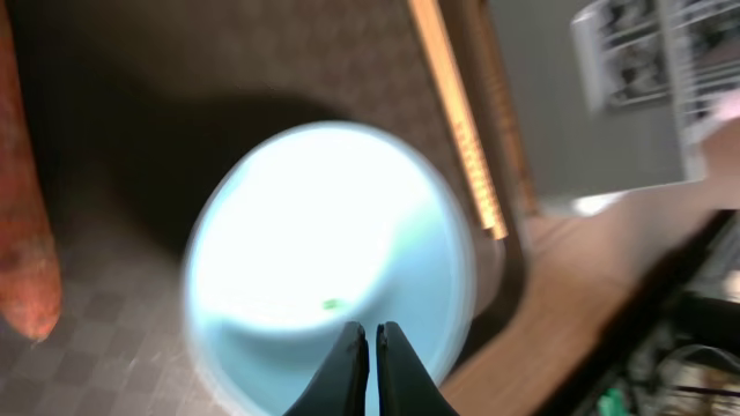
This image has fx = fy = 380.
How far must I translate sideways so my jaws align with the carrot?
Relative to the jaws, the side-to-side position of the carrot is 11.9 centimetres to the left.

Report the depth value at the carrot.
Measured from the camera, the carrot is 12.9 centimetres away.

